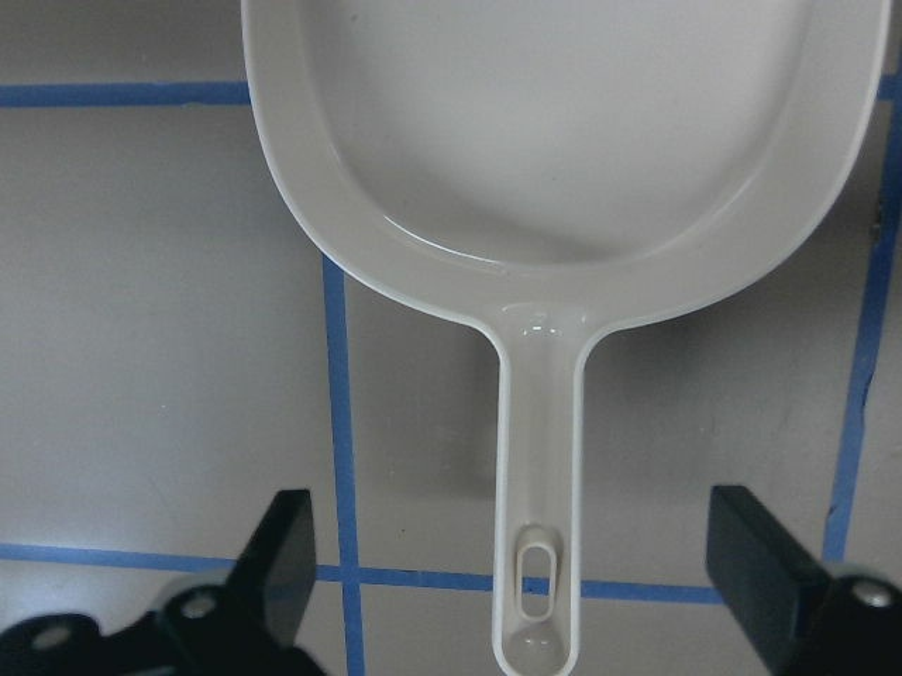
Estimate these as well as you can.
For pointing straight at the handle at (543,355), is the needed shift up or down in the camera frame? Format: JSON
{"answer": "up"}
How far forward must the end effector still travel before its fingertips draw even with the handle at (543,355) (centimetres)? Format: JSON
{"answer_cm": 10.1}
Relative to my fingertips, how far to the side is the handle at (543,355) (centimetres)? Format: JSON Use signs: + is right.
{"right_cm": 1.7}
